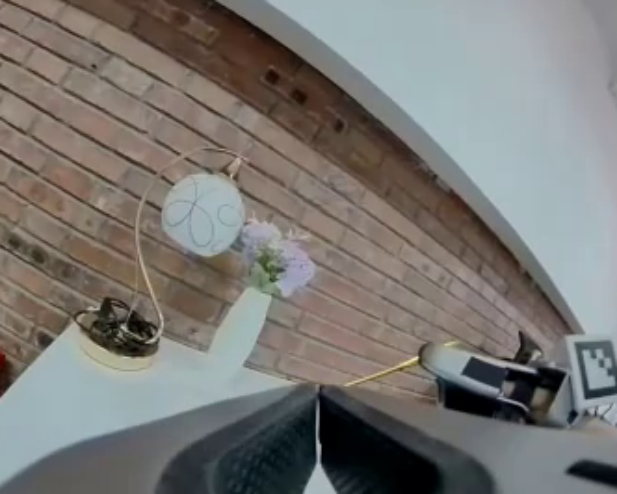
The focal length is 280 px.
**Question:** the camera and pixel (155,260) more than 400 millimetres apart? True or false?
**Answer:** true

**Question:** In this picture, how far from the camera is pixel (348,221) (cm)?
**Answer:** Somewhere near 69.9 centimetres.

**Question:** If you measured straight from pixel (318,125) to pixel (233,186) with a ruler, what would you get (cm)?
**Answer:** ~31.2 centimetres

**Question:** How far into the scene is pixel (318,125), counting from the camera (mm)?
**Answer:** Close to 635 millimetres.

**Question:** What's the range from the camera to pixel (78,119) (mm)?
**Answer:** Around 458 millimetres.

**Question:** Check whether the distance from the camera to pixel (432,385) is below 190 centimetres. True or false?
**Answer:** true

